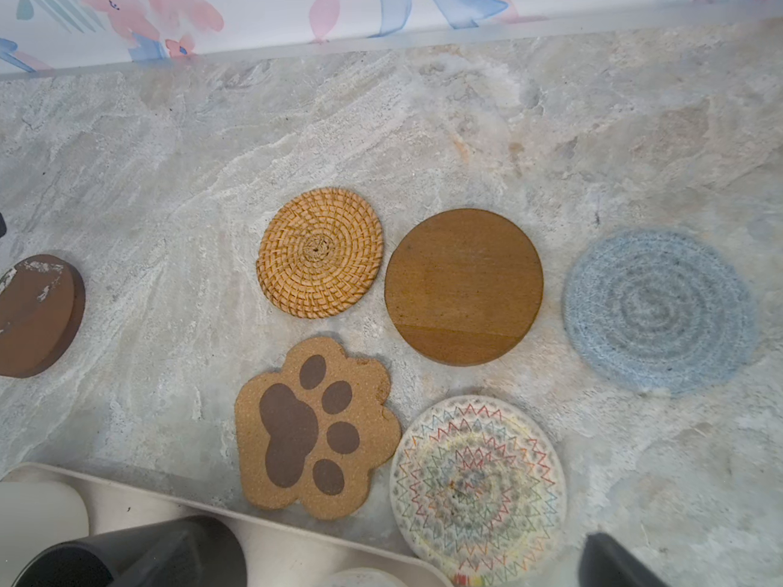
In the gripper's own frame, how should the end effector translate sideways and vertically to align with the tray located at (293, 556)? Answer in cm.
Go 6.0 centimetres left and 16.2 centimetres down.
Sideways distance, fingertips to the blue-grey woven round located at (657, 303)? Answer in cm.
It comes to 17.4 centimetres right.
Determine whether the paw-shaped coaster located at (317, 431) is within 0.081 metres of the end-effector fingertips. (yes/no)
no
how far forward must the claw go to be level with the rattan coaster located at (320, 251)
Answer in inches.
Still 9.9 inches.
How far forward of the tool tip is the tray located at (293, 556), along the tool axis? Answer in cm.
Roughly 11.4 centimetres ahead of the tips.
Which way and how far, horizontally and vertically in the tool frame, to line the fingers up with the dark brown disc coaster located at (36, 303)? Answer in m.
It's 0.316 metres left and 0.062 metres down.
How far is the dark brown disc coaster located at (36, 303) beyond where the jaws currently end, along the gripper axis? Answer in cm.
That'd be 28.0 centimetres.
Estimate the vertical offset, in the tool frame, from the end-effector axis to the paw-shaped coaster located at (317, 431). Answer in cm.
You'd move 10.3 centimetres down.
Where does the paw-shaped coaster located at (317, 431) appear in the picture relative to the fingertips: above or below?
The paw-shaped coaster located at (317, 431) appears above the fingertips in the picture.
